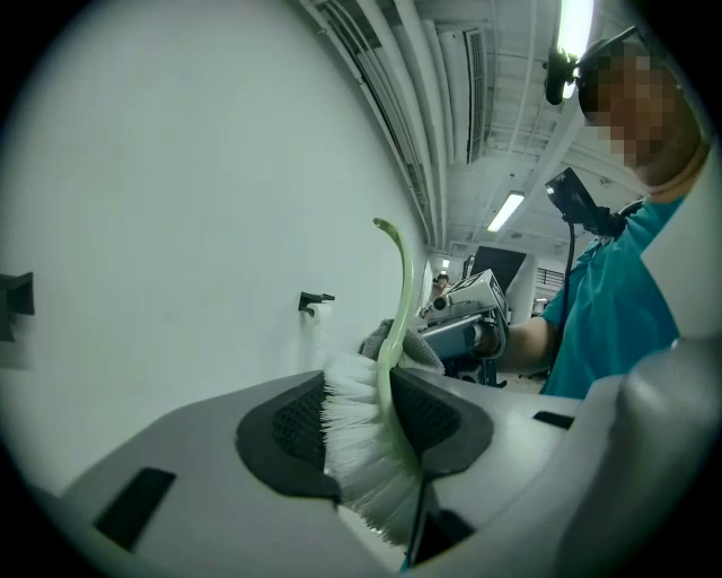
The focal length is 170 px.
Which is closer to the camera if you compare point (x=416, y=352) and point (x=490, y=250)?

Point (x=416, y=352).

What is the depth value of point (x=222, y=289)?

1.6ft.

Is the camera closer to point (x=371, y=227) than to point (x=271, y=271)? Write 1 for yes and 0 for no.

0

